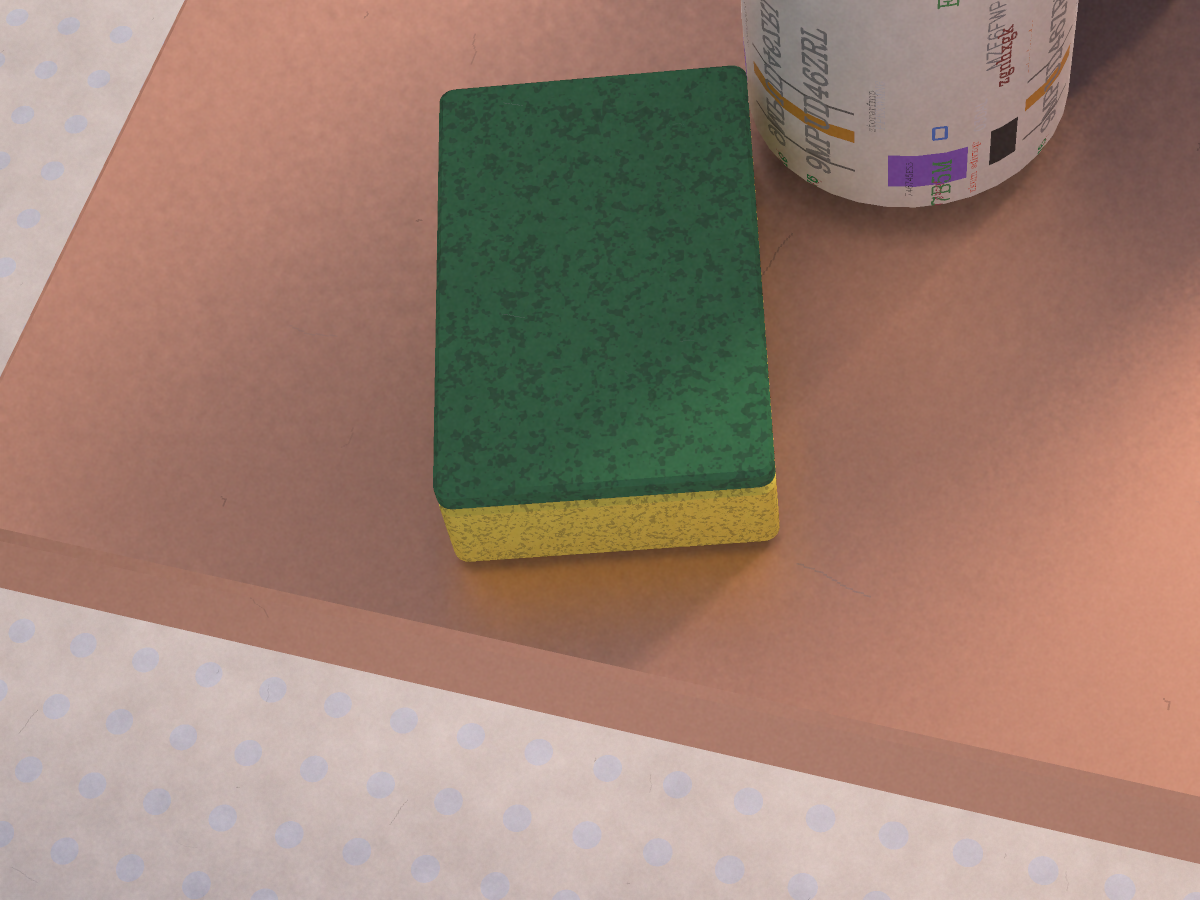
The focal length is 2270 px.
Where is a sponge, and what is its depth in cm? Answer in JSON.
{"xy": [600, 318], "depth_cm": 45.6}
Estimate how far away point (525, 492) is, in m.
0.438
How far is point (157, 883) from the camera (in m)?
1.372
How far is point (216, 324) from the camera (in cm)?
50.1
